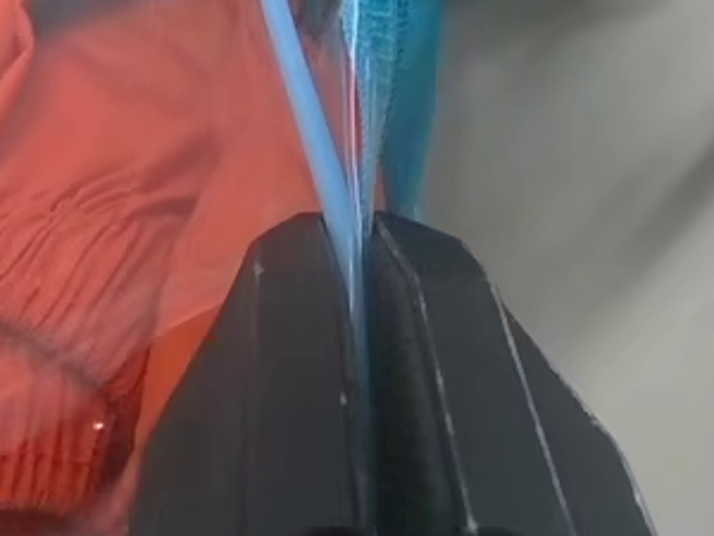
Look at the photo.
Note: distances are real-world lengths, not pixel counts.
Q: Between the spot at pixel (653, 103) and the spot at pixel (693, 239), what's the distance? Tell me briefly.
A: Around 32 mm, point to point.
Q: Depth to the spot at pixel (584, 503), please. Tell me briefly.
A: About 64 mm.
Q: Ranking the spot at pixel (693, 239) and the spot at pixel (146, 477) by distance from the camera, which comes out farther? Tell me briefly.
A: the spot at pixel (693, 239)
